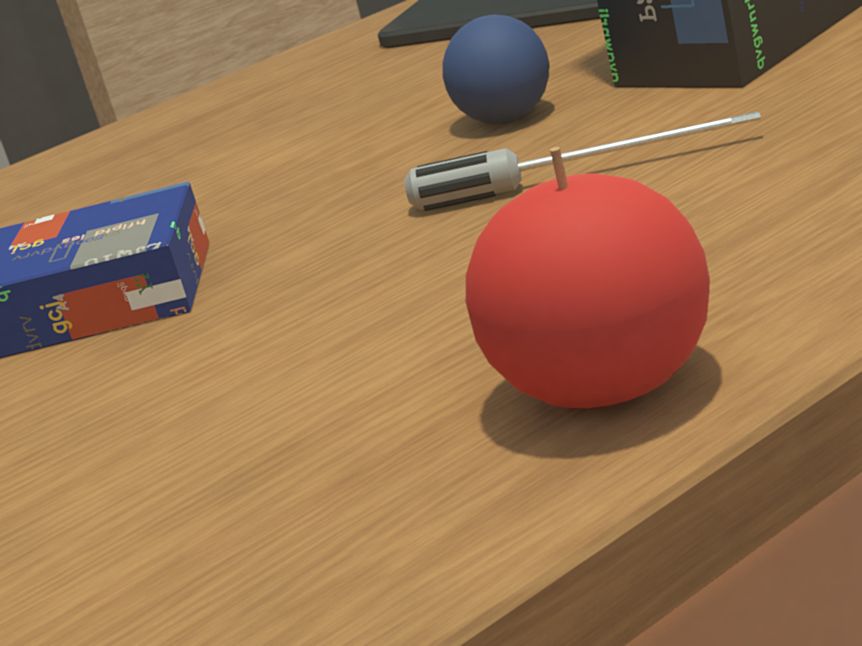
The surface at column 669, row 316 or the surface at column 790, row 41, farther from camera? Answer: The surface at column 790, row 41
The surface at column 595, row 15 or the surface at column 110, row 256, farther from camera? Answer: The surface at column 595, row 15
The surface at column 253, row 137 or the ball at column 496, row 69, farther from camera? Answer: The surface at column 253, row 137
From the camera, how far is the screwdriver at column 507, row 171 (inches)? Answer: 21.4 inches
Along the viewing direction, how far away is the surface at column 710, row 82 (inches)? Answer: 23.7 inches
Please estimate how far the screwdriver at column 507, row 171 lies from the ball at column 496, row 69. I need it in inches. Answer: 2.9 inches
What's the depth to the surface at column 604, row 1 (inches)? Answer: 24.3 inches
